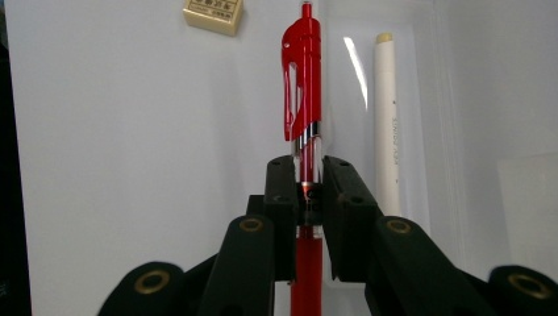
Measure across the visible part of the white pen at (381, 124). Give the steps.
Physical size ~ 1.2 cm
Opposite edges: (374, 125), (395, 124)
Size in the image = sqrt((395 - 374)**2 + (125 - 124)**2) = 21 px
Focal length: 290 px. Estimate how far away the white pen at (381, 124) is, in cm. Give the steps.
Distance = focal length * physical size / size in the image = 290 * 1.2 / 21 = 16.6 cm
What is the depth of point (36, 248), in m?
0.15
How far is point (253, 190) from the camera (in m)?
0.16
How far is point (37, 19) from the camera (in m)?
0.18
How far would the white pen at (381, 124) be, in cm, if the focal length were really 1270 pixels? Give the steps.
Distance = focal length * physical size / size in the image = 1270 * 1.2 / 21 = 72.6 cm
